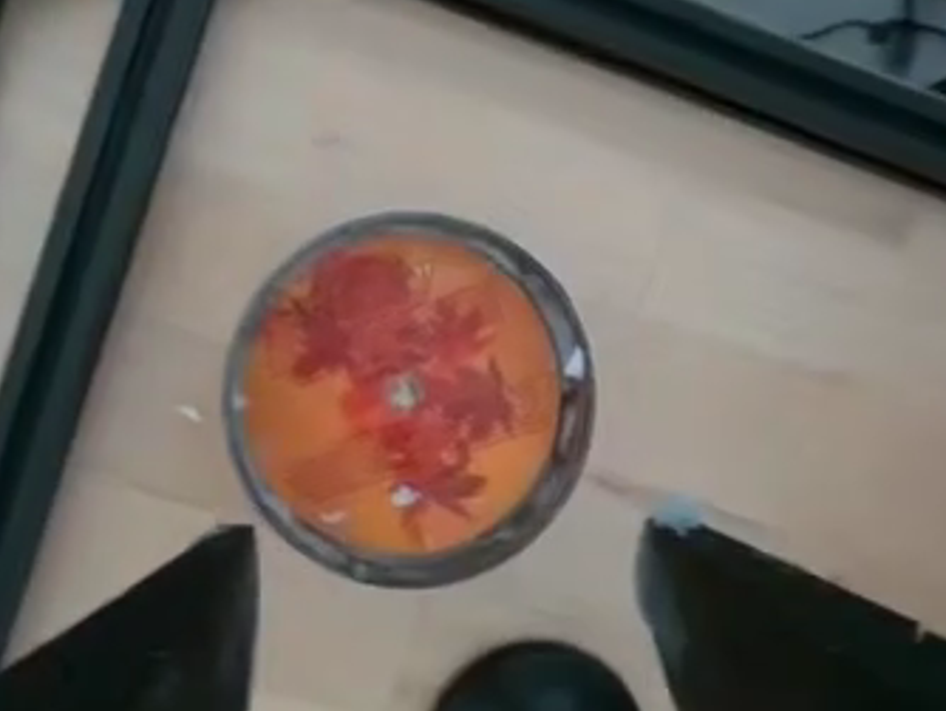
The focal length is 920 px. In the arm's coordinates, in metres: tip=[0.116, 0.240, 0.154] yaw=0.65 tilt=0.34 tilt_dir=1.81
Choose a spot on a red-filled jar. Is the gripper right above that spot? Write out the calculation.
Red-filled jar: at (409, 397)
Where the gripper would land: (345, 462)
Error right in the image: about 0.014 m
Error up in the image: about 0.014 m
Image right, in the arm's axes = (cos(yaw), sin(yaw)) = (cos(0.65), sin(0.65)) = (0.796, 0.605)
Image up, in the arm's axes = (-sin(yaw), cos(yaw)) = (-0.605, 0.796)
Move = error right * image right + error up * image up = 0.014 * (0.796, 0.605) + 0.014 * (-0.605, 0.796) = (0.003, 0.020) m
Goal = tip + move = (0.116, 0.240) + (0.003, 0.020) = (0.119, 0.260) m
Distance to move = sqrt(0.003^2 + 0.020^2) = 0.02022 m
Lined up (within 0.02 m)? 0.02022 >= 0.02, so no
